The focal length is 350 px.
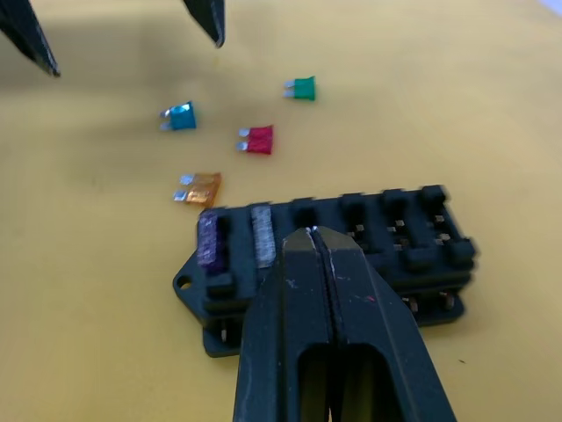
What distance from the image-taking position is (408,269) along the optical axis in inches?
4.80

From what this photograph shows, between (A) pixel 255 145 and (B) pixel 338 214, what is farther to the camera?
(A) pixel 255 145

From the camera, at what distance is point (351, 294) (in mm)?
64

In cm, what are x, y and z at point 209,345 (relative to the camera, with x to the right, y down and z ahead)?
(-2.5, 4.9, 12.3)

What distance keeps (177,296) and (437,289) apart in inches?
3.89

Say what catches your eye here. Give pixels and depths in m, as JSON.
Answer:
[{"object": "fuse box", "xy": [386, 230], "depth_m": 0.131}]

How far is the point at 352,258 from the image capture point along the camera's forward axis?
0.073 m

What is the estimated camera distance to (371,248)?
126 mm

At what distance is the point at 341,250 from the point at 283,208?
0.207 feet

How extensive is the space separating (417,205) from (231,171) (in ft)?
0.304

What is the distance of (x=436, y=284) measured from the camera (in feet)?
0.411

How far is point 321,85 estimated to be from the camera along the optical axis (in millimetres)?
221

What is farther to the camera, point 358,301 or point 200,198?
point 200,198

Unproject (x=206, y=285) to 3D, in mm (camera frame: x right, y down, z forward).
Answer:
(-24, 25, 114)

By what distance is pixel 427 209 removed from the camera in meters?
0.135

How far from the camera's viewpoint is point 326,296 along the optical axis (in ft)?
0.211

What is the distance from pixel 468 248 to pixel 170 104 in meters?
0.179

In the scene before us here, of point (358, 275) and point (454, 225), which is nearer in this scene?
point (358, 275)
